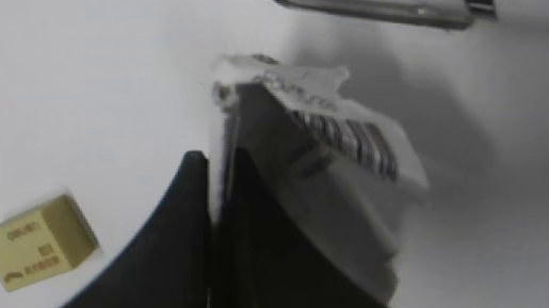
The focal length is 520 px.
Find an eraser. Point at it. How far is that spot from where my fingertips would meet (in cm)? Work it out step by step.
Where the fingertips would meet: at (218, 190), depth ≈ 12.1 cm
Eraser: at (38, 242), depth ≈ 15.9 cm
Forward = object depth − fingertip depth = 15.9 − 12.1 = 3.8 cm
Right of the fingertips ≈ -5.5 cm
Down from the fingertips ≈ 2.3 cm
Total distance = √(forward² + right² + down²) = √(3.8² + (-5.5)² + 2.3²) = 7.1 cm
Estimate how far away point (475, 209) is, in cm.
12.1
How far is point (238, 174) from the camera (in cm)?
10.3
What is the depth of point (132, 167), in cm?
15.3
